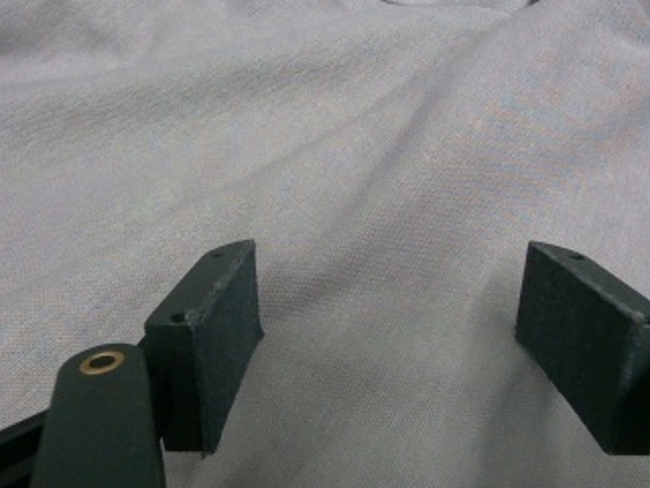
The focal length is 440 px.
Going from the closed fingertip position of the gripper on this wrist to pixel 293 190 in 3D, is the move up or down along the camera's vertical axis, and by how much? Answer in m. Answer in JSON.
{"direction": "up", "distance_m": 0.023}

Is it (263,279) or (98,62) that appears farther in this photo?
(98,62)

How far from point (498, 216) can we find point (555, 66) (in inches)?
2.80

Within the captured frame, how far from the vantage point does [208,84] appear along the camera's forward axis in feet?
0.51

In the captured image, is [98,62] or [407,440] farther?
[98,62]

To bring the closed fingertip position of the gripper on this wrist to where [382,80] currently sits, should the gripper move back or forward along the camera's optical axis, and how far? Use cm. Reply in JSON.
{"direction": "forward", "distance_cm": 3.9}

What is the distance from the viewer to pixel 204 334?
0.07 metres

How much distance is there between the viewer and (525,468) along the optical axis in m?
0.09

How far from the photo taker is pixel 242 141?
0.14 meters

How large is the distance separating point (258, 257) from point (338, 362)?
0.03 m

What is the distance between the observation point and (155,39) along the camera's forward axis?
0.551ft

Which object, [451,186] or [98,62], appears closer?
[451,186]

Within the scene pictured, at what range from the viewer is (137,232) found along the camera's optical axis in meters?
0.12

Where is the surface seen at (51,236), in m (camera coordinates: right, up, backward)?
(-0.075, 0.002, -0.126)

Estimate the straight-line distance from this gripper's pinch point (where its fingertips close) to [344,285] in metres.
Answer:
0.01

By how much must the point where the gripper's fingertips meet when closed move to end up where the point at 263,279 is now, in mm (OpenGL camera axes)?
(-32, -1, 0)

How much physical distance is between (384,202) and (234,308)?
6.2cm

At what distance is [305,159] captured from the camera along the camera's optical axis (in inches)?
5.32

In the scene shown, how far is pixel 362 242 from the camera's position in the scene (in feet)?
0.39

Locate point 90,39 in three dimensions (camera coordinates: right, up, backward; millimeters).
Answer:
(-87, 76, -169)

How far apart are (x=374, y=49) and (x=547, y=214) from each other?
0.09 meters

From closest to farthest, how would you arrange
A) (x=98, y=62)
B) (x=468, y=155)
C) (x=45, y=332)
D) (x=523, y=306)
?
(x=523, y=306) < (x=45, y=332) < (x=468, y=155) < (x=98, y=62)

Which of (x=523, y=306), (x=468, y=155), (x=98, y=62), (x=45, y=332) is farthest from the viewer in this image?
(x=98, y=62)

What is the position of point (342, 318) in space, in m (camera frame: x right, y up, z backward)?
(0.004, -0.018, -0.110)

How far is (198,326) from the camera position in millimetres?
64

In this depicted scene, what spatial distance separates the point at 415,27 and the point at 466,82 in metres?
0.03
